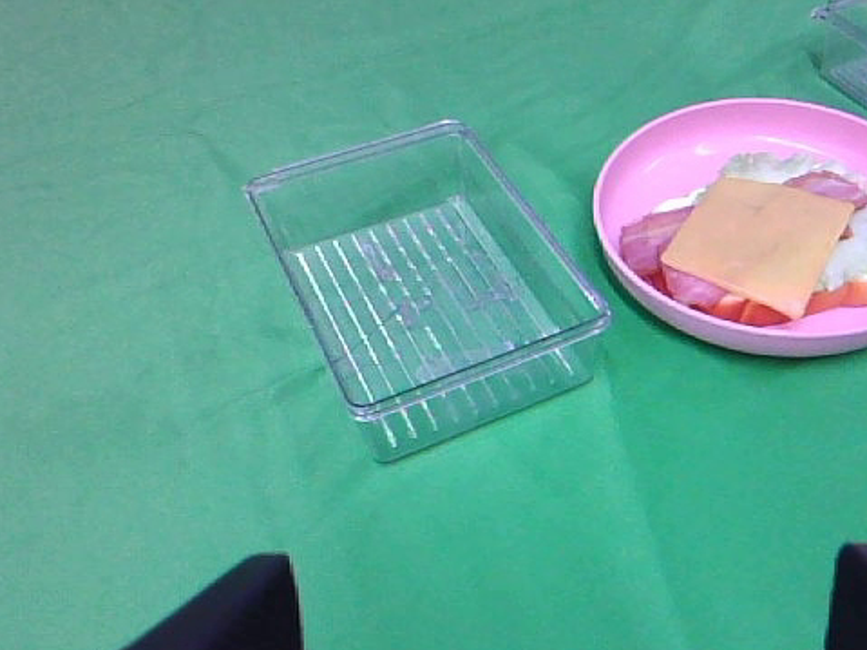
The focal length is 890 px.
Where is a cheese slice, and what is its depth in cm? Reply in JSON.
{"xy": [759, 239], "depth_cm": 49.3}
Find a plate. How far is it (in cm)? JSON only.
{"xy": [676, 154], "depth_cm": 57.3}
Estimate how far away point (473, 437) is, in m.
0.44
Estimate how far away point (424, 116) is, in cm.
62.9
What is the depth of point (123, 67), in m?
0.67
